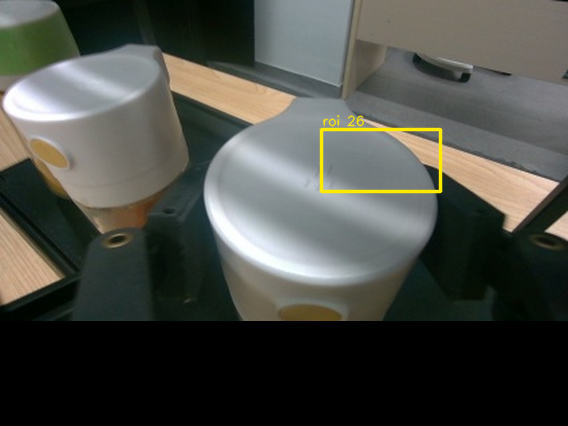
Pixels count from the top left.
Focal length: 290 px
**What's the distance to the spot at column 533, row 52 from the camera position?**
Maybe 43.6 inches.

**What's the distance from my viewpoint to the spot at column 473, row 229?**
Depth: 2.8 inches.

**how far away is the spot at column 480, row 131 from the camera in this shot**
That's 57.3 inches.

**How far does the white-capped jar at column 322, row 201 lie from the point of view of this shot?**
Roughly 2.9 inches.

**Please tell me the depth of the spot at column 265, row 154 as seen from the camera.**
It's about 3.3 inches away.

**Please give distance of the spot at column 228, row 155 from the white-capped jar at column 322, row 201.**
About 1.2 inches.

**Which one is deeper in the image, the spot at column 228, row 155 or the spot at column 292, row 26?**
I'd go with the spot at column 292, row 26.

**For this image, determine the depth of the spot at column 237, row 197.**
About 2.9 inches from the camera.

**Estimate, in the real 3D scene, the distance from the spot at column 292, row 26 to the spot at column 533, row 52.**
Best guess: 41.7 inches.

